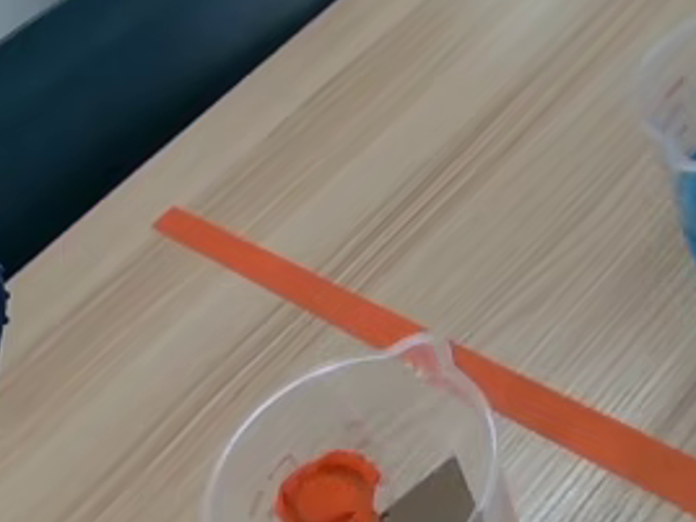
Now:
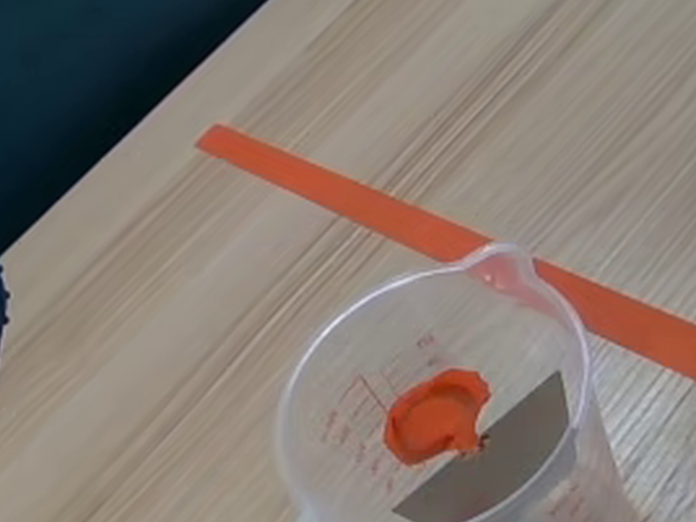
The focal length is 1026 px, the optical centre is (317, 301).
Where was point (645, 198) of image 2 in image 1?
[571, 296]
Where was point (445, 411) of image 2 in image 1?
[337, 488]
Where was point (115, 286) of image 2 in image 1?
[66, 360]
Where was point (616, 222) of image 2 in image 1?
[543, 317]
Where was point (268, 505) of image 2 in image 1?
out of view
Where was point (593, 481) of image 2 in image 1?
out of view
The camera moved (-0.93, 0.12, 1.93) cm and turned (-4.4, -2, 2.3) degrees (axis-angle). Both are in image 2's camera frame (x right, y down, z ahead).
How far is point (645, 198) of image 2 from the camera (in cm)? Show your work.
In image 1: (571, 296)
Lens distortion: small
With the camera's turn undone = (571, 296) rotated by (4.4, 2, -2.3) degrees = (608, 206)
Shift in x = 608 - 645 = -37 px
Pixels from centre = 608 - 317 = 291 px
Depth = (focal length * move right - pixels from centre * move ahead) / shift = (1026 * (-0.93) - 291 * 1.93) / (-37) = (-954.18 - 561.63) / (-37) = -1515.81 / (-37) = 41.0 cm
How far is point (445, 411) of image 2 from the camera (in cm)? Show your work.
In image 1: (337, 488)
Lens distortion: small
With the camera's turn undone = (337, 488) rotated by (4.4, 2, -2.3) degrees = (378, 406)
Shift in x = 378 - 445 = -67 px
Pixels from centre = 378 - 317 = 61 px
Depth = (focal length * move right - pixels from centre * move ahead) / shift = (1026 * (-0.93) - 61 * 1.93) / (-67) = (-954.18 - 117.73) / (-67) = -1071.91 / (-67) = 16.0 cm
